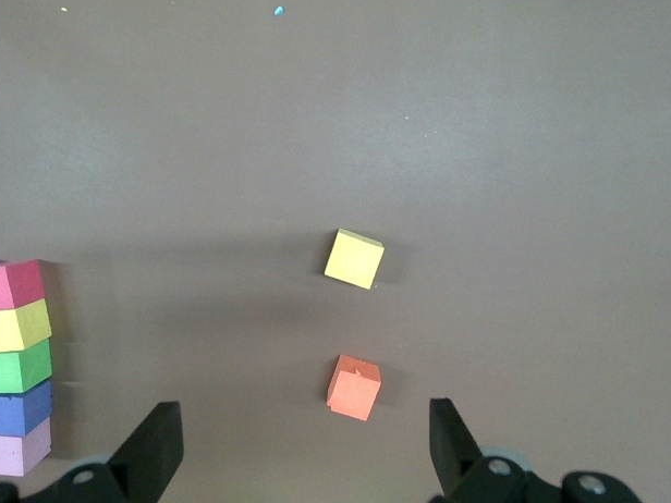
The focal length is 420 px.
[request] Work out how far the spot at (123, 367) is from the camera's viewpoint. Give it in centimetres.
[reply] about 64.3 centimetres
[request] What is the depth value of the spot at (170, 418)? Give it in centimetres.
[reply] about 14.9 centimetres
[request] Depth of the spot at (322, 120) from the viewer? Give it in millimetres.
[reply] about 575 millimetres
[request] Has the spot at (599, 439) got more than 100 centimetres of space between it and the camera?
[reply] no
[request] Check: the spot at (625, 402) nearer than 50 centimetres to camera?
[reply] no
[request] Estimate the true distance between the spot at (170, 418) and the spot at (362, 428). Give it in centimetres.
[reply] about 55.2 centimetres
